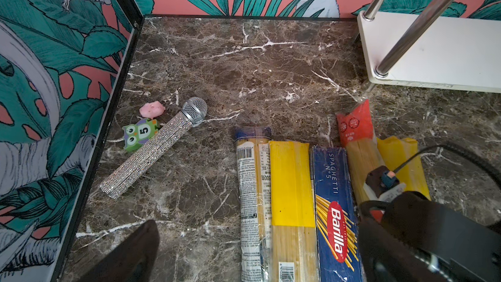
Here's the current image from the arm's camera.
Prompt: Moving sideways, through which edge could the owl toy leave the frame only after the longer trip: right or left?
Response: right

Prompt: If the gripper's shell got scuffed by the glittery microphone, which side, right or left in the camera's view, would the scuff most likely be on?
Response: left

